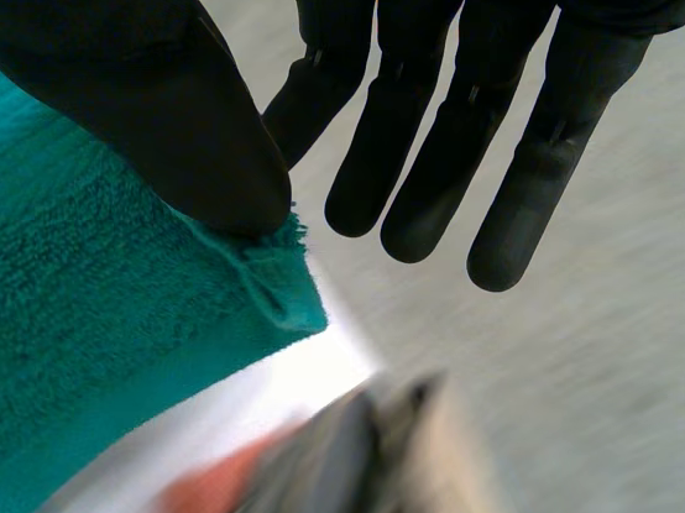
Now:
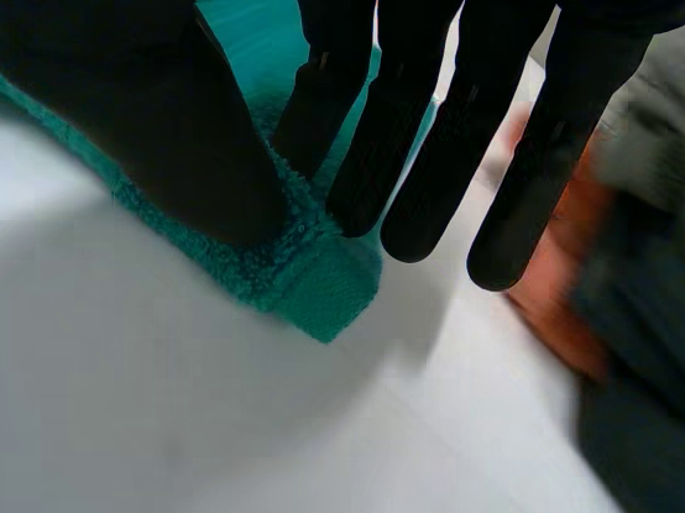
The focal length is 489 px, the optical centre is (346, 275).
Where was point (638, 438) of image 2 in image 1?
out of view
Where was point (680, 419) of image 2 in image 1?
out of view
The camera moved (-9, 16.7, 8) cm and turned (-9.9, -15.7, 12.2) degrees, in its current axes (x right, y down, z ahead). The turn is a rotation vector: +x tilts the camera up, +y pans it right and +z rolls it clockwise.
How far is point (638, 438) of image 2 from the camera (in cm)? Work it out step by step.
Match in image 1: out of view, so can't triangulate
Depth by eye ≈ 16.0 cm
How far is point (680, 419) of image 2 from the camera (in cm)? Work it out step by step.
Match in image 1: out of view, so can't triangulate
Depth by eye ≈ 15.6 cm
